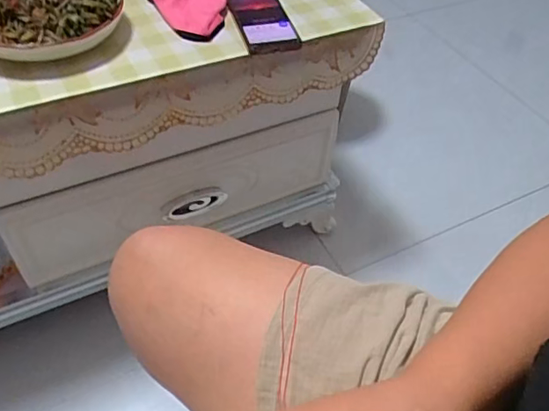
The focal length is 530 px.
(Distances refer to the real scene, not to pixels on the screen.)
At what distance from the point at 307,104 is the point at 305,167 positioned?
170 millimetres

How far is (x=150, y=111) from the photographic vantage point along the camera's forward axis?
2.297 ft

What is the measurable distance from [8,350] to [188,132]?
1.704 ft

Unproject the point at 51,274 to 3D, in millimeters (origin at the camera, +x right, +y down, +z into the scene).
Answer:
(-356, 110, 850)

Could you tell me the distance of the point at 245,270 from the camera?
464 millimetres

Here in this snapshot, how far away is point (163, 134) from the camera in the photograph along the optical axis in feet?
2.43

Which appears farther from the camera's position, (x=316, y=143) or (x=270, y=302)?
(x=316, y=143)

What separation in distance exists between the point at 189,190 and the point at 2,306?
1.153 ft

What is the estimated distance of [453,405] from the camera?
0.26 metres

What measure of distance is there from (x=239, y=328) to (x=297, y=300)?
0.174 feet

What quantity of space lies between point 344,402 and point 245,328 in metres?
0.19

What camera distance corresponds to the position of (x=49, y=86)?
24.74 inches

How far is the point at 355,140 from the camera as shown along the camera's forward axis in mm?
1454

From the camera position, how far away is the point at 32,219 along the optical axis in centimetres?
76.6

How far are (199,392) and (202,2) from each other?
0.55m

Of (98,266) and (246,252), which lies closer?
(246,252)

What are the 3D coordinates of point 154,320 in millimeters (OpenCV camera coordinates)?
(-104, 99, 460)

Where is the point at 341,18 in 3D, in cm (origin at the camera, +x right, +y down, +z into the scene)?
(10.1, -28.1, 79.0)

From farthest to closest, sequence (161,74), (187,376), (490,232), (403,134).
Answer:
(403,134), (490,232), (161,74), (187,376)

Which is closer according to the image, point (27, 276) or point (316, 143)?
point (27, 276)

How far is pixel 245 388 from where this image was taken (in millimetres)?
421

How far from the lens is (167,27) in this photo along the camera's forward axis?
2.381 ft

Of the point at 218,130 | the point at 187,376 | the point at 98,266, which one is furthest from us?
the point at 98,266
